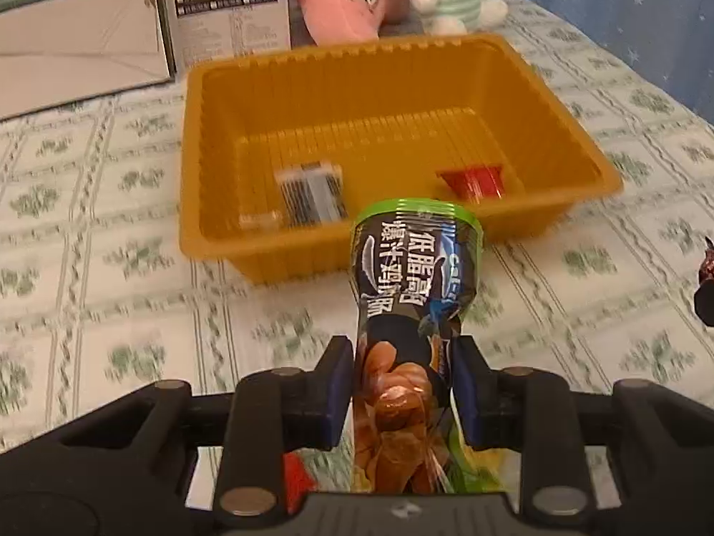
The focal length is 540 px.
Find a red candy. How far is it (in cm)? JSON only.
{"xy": [471, 179], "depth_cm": 36.3}
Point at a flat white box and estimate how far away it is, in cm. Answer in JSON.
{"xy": [53, 51], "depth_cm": 43.5}
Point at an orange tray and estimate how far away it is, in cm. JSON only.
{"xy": [555, 102], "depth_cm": 38.0}
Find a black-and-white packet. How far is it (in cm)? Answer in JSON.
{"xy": [310, 192], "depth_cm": 35.4}
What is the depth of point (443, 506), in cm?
6.0
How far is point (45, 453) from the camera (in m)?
0.060
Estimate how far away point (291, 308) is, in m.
0.313
